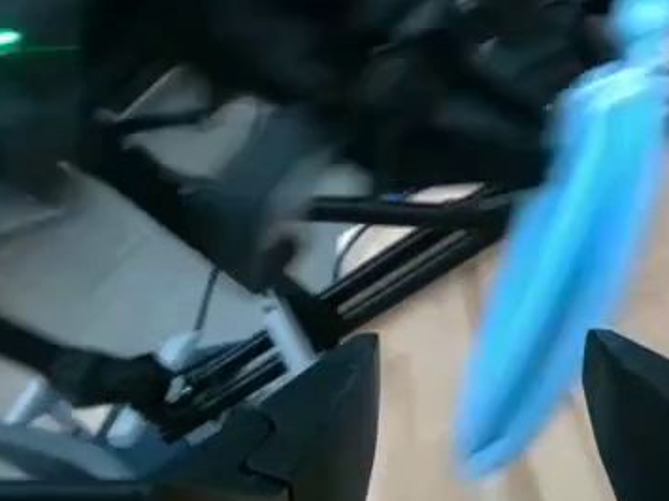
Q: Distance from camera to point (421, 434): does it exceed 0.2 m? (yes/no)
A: yes
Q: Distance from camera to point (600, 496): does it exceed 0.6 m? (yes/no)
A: no
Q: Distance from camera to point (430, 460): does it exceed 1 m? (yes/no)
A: no
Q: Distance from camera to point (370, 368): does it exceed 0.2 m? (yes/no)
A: no
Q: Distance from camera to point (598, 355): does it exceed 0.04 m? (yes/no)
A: yes
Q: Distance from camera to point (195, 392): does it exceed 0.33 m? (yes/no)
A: yes
